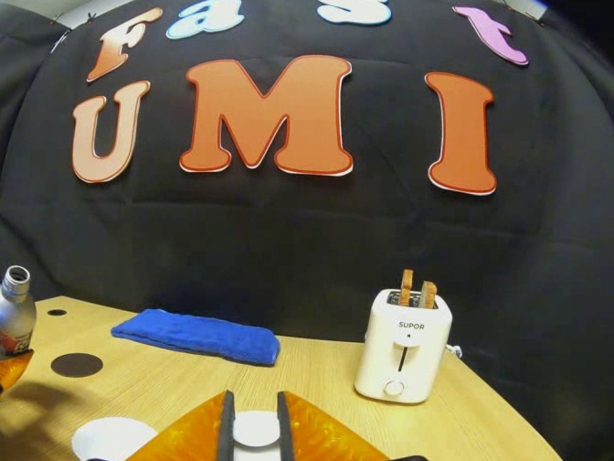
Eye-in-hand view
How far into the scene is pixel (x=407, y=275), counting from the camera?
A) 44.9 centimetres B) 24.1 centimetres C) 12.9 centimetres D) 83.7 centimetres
A) 44.9 centimetres

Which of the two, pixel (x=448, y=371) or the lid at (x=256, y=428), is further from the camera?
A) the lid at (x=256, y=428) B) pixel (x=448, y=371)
B) pixel (x=448, y=371)

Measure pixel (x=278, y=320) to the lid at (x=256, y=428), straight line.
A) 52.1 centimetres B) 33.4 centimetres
A) 52.1 centimetres

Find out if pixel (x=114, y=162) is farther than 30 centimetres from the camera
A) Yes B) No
A) Yes

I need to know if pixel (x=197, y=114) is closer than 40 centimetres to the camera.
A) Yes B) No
B) No

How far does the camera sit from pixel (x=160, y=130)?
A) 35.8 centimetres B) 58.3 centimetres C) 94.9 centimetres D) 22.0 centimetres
B) 58.3 centimetres

